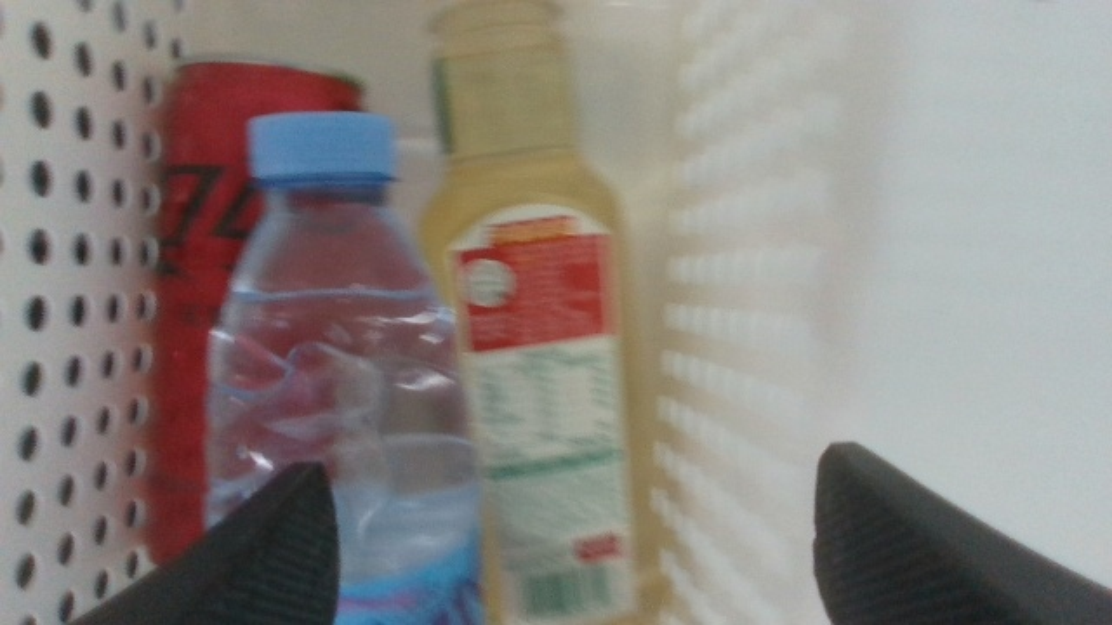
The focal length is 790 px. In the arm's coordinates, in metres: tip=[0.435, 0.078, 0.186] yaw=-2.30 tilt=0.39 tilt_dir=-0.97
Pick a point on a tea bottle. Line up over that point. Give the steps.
Tea bottle: at (530, 348)
Where the gripper would land: (540, 432)
Offset right in the picture ≈ -0.002 m
Offset up in the picture ≈ 0.023 m
Picture right, in the arm's axes = (cos(yaw), sin(yaw)) = (cos(-2.30), sin(-2.30)) = (-0.666, -0.746)
Picture up, in the arm's axes = (-sin(yaw), cos(yaw)) = (0.746, -0.666)
Move = offset right × picture right + offset up × picture up = -0.002 × (-0.666, -0.746) + 0.023 × (0.746, -0.666) = (0.018, -0.014) m
Goal = tip + move = (0.435, 0.078) + (0.018, -0.014) = (0.453, 0.064) m
Distance to move = √(0.018² + (-0.014)²) = 0.023 m
Lined up to begin with (within 0.02 m)? 0.023 ≥ 0.02, so no
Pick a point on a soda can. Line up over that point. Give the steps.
Soda can: at (200, 207)
Where the gripper would land: (540, 432)
Offset right in the picture ≈ -0.091 m
Offset up in the picture ≈ 0.065 m
Picture right, in the arm's axes = (cos(yaw), sin(yaw)) = (cos(-2.30), sin(-2.30)) = (-0.666, -0.746)
Picture up, in the arm's axes = (-sin(yaw), cos(yaw)) = (0.746, -0.666)
Move = offset right × picture right + offset up × picture up = -0.091 × (-0.666, -0.746) + 0.065 × (0.746, -0.666) = (0.109, 0.025) m
Goal = tip + move = (0.435, 0.078) + (0.109, 0.025) = (0.544, 0.103) m
Distance to move = √(0.109² + 0.025²) = 0.112 m
Lined up to begin with (within 0.02 m)? 0.112 ≥ 0.02, so no
